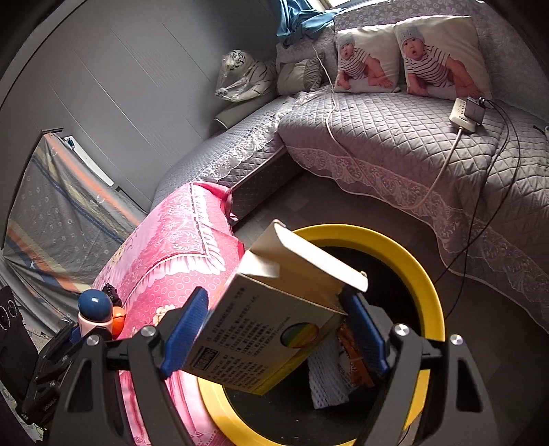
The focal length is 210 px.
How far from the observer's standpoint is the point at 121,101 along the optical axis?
125.1cm

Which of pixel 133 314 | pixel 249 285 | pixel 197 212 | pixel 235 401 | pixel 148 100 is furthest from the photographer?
pixel 148 100

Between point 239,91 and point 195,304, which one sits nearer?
point 195,304

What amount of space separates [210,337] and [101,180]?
186.2 cm

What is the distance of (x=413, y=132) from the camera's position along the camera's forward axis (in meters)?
0.413

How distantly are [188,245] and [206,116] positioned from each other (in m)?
1.776

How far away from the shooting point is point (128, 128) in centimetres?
141.3

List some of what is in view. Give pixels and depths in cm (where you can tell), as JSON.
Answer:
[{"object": "yellow-rimmed bin", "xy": [425, 284], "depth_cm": 14.6}, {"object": "power strip", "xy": [458, 118]}, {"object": "open carton", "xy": [270, 325], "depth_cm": 9.6}]

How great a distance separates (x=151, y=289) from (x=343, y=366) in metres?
0.362

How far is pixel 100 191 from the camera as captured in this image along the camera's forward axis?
1.189m

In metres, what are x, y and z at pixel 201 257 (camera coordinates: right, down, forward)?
(-0.147, 0.048, 0.405)

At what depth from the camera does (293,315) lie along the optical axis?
0.311 ft

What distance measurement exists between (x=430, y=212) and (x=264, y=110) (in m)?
1.344

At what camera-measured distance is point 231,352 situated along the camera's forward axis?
3.98 inches

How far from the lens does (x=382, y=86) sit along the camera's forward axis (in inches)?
25.91

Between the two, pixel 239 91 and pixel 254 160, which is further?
pixel 239 91

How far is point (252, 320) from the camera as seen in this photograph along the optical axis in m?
0.094

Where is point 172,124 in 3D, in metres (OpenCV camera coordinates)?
(-0.947, -1.016, 1.605)
